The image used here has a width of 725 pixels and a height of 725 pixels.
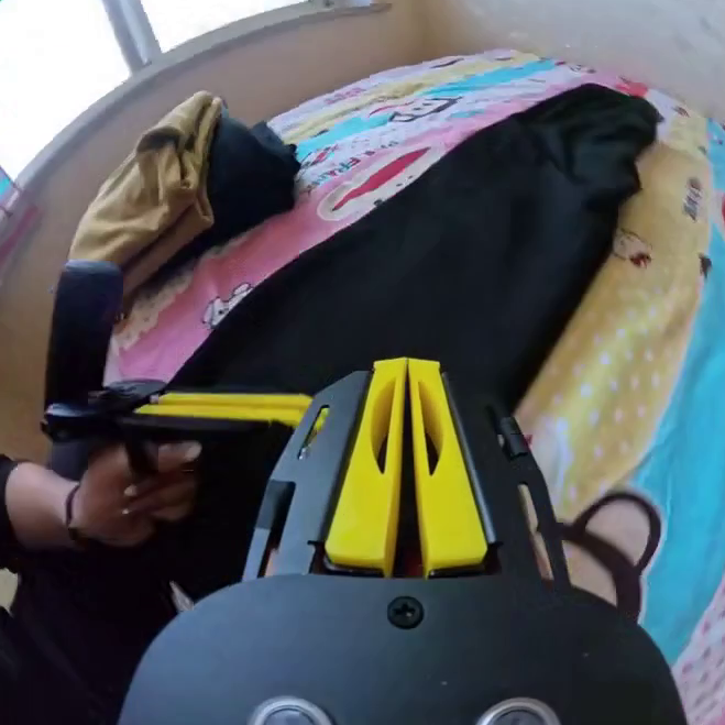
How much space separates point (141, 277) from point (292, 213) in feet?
0.700

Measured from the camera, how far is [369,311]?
0.252m

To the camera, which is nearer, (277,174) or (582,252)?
(582,252)

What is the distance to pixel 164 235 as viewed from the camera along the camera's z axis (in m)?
0.314

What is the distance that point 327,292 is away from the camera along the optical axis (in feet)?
0.892

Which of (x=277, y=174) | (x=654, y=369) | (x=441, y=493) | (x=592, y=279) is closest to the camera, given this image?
(x=441, y=493)

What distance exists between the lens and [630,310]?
193mm

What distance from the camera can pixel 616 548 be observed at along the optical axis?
0.398 ft

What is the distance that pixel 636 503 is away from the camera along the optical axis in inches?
5.09

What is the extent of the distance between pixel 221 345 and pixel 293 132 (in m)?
0.595

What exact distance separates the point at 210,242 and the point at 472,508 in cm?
43.0

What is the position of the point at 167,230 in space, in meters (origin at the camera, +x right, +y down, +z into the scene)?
(-0.235, -0.155, 0.312)

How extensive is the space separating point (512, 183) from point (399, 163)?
17.3 cm

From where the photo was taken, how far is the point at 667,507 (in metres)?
0.118

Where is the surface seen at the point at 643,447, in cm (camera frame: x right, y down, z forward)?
(18.4, 5.6, 14.4)

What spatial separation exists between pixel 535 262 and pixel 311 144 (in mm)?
502

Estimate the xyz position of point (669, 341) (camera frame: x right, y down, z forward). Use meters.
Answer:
(0.247, -0.020, 0.169)

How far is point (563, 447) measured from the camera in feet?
0.546

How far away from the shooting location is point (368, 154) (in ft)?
1.401

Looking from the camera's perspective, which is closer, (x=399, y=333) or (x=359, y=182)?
(x=399, y=333)

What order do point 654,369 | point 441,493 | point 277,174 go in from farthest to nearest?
point 277,174 → point 654,369 → point 441,493

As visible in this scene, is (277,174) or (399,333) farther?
(277,174)

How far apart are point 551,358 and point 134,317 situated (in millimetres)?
467
